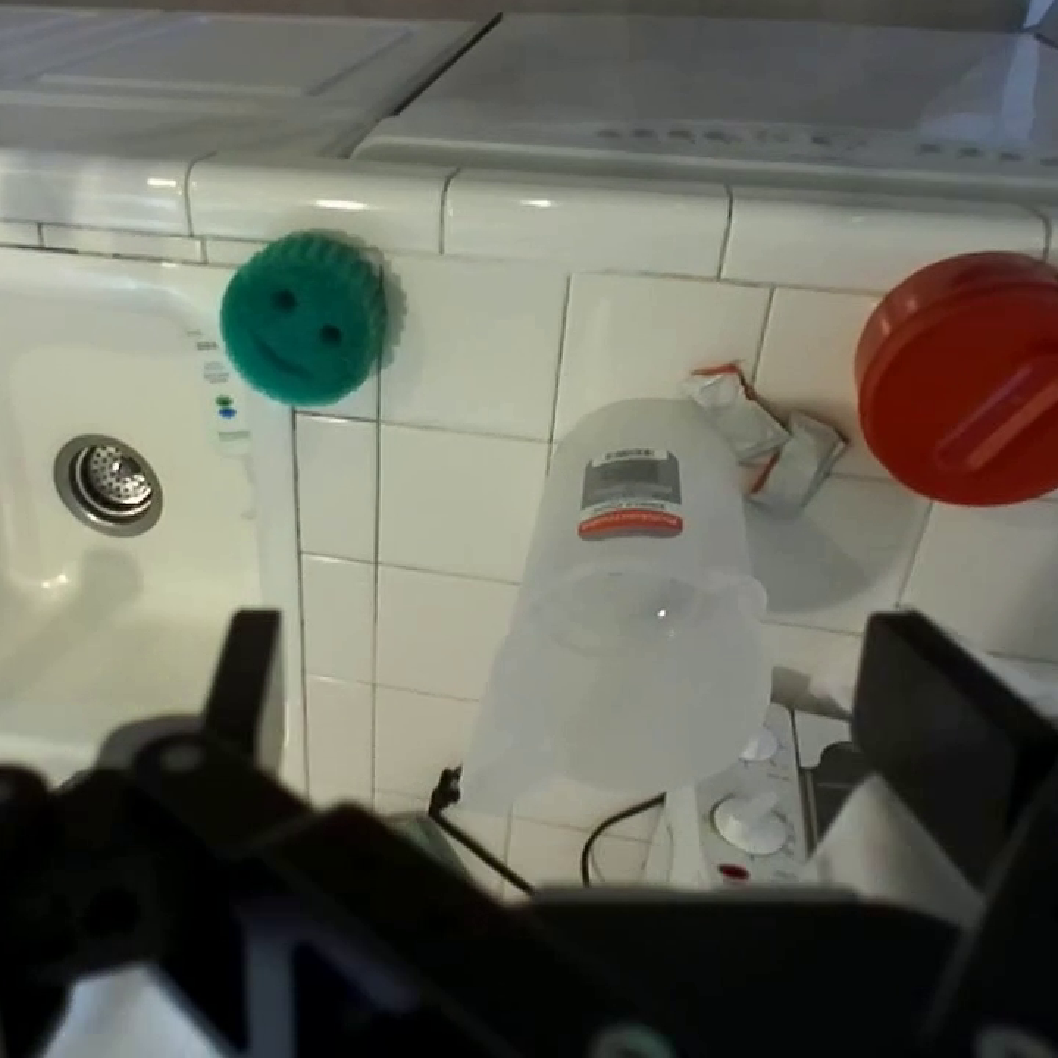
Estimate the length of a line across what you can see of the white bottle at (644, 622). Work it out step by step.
Physical size ≈ 11.6 cm
Edges: (522, 587), (767, 657)
Apparent size = √((767 - 522)² + (657 - 587)²) = 255 px
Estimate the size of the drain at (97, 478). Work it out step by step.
Physical size ≈ 11.4 cm
Edges: (58, 452), (157, 518)
Apparent size = √((157 - 58)² + (518 - 452)²) = 119 px
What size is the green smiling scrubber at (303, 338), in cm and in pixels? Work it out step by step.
Physical size ≈ 10.0 cm
Edges: (303, 232), (303, 403)
Apparent size = 403 - 232 = 171 px
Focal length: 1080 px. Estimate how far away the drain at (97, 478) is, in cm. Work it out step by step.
Distance = focal length · physical size / apparent size = 1080 · 11.4 / 119 = 103.5 cm
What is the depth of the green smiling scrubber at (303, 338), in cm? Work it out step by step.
Distance = focal length · physical size / apparent size = 1080 · 10.0 / 171 = 63.2 cm
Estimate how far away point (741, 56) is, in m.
1.05
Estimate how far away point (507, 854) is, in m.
0.88
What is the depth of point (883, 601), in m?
0.68
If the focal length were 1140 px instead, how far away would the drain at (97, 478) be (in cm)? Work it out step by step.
Distance = focal length · physical size / apparent size = 1140 · 11.4 / 119 = 109.2 cm
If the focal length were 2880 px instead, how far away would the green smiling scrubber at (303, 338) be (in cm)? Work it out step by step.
Distance = focal length · physical size / apparent size = 2880 · 10.0 / 171 = 168.4 cm
